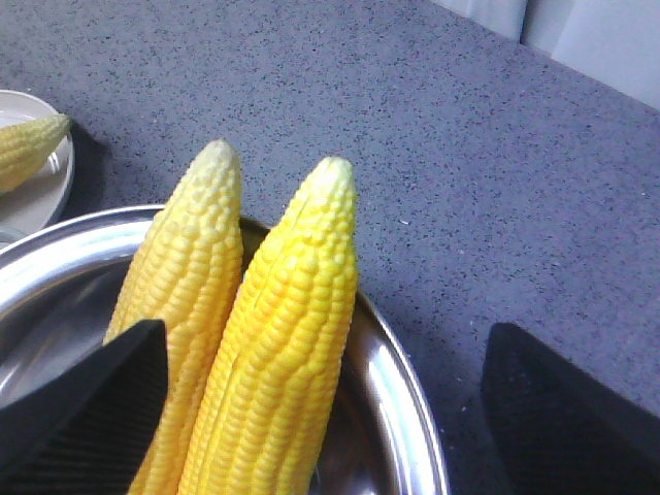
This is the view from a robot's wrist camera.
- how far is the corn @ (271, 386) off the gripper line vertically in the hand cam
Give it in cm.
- Estimate: 4.3cm down.
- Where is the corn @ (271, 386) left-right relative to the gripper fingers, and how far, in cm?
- Approximately 2.0cm to the left.
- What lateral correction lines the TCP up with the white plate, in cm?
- About 22.7cm to the left.
